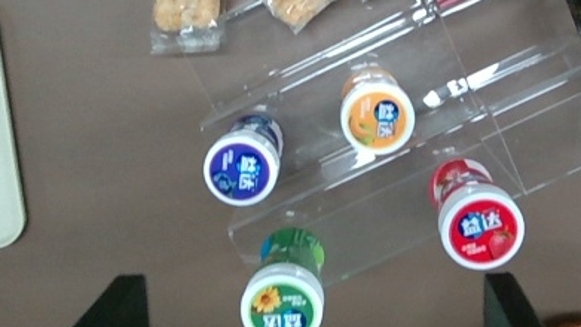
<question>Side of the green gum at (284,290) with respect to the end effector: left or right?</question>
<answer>Left for the green gum at (284,290).</answer>
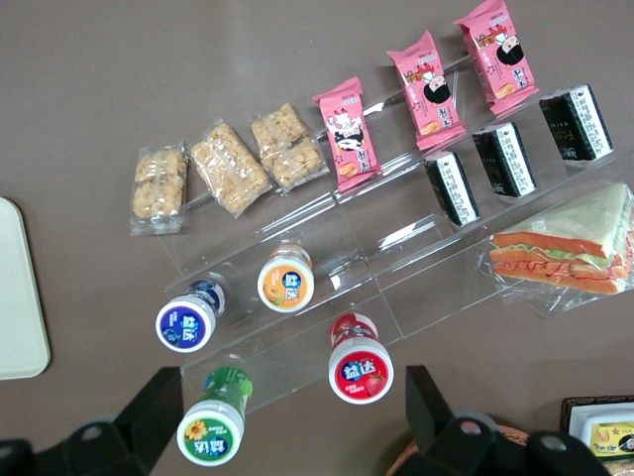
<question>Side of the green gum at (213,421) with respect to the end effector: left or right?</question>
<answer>Left for the green gum at (213,421).</answer>
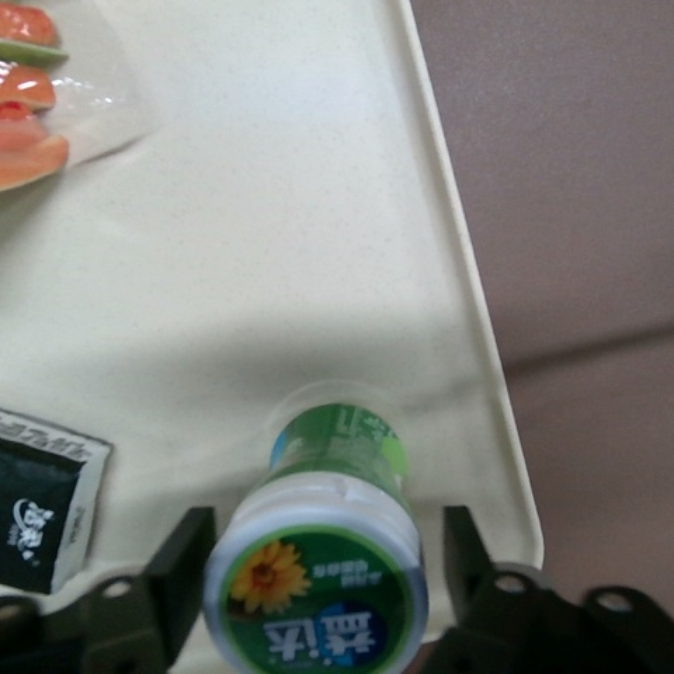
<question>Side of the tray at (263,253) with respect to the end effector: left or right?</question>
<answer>Left for the tray at (263,253).</answer>
